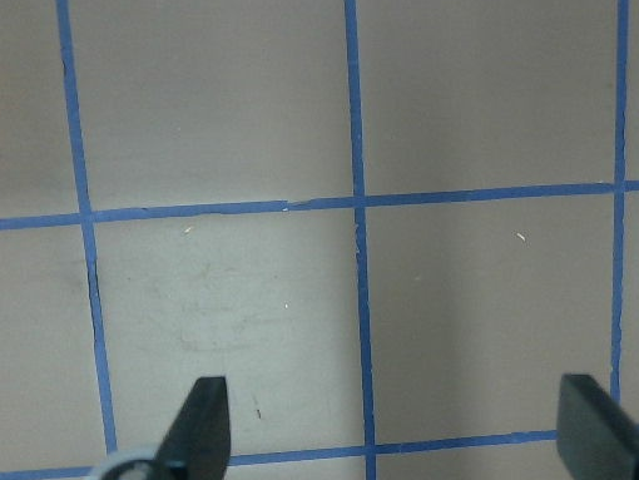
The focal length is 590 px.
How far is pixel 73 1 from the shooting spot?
50.0cm

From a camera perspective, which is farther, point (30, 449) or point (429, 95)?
point (30, 449)

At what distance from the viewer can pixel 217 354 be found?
54.0 cm

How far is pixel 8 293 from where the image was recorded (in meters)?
0.531

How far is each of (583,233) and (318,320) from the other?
25.7 centimetres

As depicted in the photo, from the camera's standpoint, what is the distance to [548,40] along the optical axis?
1.663 feet

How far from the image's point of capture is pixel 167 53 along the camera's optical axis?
1.662 ft

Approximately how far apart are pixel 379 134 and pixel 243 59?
0.435 feet

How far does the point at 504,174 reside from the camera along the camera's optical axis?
52.2 cm

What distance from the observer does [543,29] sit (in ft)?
1.658

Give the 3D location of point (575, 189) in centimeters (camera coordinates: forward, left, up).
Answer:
(52.4, -23.4, 4.6)

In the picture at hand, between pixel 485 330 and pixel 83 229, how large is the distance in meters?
0.374

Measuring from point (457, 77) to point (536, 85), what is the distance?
0.072 meters

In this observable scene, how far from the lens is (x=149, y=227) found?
525mm

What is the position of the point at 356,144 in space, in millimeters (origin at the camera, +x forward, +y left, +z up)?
(518, -33, 84)

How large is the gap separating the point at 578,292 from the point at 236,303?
1.041 feet

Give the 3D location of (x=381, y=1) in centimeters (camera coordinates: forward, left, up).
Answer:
(50.2, -5.3, 20.4)

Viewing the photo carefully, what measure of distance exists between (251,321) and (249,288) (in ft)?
0.099

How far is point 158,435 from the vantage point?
1.802ft

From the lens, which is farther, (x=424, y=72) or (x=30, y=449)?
(x=30, y=449)
